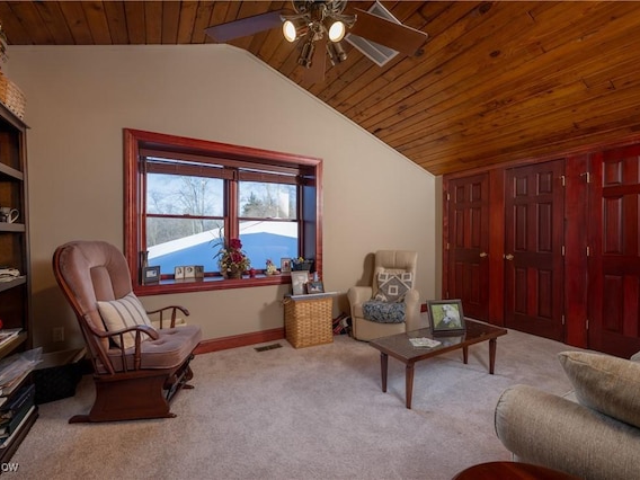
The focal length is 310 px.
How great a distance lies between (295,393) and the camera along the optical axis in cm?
228

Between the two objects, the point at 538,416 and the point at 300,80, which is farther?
the point at 300,80

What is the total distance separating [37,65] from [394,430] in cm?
380

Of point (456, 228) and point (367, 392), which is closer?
point (367, 392)

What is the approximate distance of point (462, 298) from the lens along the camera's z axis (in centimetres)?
435

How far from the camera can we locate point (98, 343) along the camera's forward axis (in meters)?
1.87

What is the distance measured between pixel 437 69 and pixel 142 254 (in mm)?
3187

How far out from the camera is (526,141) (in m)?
3.30

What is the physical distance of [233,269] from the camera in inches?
131

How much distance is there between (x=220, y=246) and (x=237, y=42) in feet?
7.05

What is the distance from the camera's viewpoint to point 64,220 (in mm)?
2553

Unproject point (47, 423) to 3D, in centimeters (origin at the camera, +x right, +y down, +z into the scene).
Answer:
(-170, 115, 190)

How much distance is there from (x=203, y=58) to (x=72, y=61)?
1091 mm

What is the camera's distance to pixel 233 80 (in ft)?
10.5

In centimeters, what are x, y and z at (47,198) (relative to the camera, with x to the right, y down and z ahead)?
(-224, -34, 250)

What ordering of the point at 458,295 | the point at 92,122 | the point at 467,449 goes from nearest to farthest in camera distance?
the point at 467,449 < the point at 92,122 < the point at 458,295

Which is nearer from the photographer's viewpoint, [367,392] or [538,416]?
[538,416]

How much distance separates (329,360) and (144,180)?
8.30ft

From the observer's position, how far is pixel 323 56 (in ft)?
6.46

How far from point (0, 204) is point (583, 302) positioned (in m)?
5.04

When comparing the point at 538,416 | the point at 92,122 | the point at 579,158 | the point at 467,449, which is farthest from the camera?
the point at 579,158

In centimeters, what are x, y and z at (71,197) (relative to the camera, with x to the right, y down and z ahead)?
(-210, -36, 257)

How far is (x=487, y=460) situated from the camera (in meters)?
1.61
